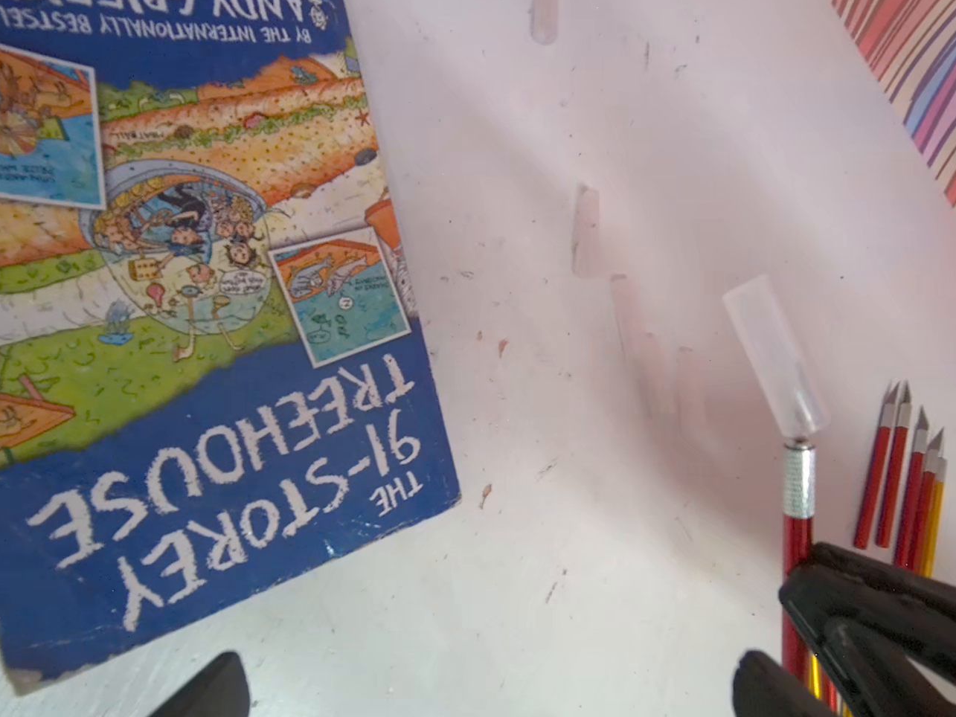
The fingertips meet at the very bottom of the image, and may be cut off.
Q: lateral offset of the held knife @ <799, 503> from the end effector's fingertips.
The arm's lateral step to align the jaws with the held knife @ <799, 503> is 9.0cm to the right.
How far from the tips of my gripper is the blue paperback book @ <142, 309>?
Distance from the fingertips to the blue paperback book @ <142, 309>: 12.8cm.
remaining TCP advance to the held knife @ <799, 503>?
Moving straight along its axis, the tool tip reaches the level of the held knife @ <799, 503> after 5.4cm.
